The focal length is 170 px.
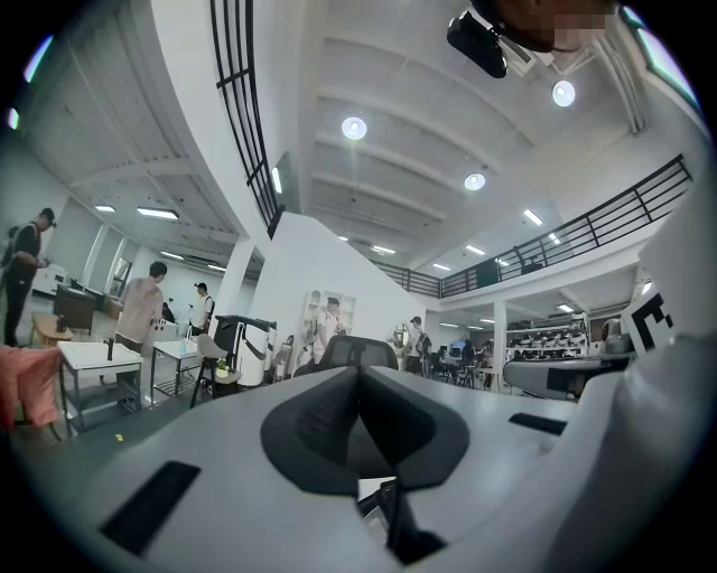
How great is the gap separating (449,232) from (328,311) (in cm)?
588.4

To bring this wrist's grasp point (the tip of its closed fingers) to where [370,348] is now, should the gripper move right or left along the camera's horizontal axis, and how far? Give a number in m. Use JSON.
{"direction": "right", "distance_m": 0.056}

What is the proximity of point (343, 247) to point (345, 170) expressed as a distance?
3.244 m

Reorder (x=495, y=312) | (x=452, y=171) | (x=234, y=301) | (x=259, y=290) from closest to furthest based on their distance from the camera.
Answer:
(x=234, y=301), (x=259, y=290), (x=495, y=312), (x=452, y=171)

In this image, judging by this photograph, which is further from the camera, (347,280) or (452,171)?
(452,171)

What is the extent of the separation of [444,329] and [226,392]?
6432 millimetres

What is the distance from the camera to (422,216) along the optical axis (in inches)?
255.43

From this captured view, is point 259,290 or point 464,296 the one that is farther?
point 464,296

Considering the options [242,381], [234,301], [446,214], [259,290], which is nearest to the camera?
[242,381]

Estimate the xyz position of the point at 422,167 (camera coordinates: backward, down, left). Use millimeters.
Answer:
(-4619, -3640, -2135)

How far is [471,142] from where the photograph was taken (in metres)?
3.235

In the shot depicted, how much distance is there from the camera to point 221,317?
5.908 ft

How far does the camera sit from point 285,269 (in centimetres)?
346.3

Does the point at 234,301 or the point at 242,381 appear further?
the point at 234,301

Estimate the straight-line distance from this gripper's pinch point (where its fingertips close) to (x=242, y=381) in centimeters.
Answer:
235.3

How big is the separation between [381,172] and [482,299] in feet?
16.689

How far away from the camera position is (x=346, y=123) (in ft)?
9.262

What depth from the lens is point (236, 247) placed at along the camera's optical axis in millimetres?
2503

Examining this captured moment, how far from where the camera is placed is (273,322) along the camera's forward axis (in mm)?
2863

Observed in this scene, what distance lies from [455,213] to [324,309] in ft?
20.429

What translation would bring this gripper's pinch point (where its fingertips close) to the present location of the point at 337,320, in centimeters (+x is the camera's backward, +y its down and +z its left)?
(-317.7, 72.7, 36.5)

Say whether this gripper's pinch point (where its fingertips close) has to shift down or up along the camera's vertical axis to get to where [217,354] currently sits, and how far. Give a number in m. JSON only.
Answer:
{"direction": "down", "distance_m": 0.736}

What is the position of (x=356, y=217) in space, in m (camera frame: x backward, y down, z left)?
(-7.026, -2.731, -0.039)

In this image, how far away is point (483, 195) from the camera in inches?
184.23

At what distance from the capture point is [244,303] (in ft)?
15.460

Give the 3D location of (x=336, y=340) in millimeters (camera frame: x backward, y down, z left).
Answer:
(-692, 253, 81)

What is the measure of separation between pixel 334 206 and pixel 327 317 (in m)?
5.081
